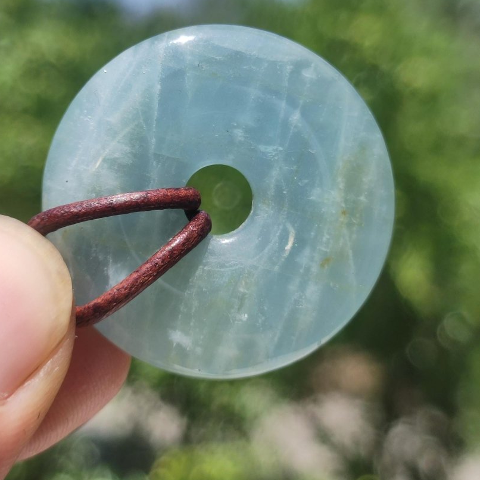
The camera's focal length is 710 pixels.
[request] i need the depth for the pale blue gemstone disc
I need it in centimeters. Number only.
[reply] 8.0
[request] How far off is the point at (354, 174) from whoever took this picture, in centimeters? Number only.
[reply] 8.1
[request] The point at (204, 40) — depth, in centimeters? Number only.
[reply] 8.2
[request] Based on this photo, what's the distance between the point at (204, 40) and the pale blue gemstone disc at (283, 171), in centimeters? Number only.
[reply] 1.8
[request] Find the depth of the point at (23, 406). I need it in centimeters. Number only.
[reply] 7.5
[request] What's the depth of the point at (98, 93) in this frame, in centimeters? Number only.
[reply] 8.1
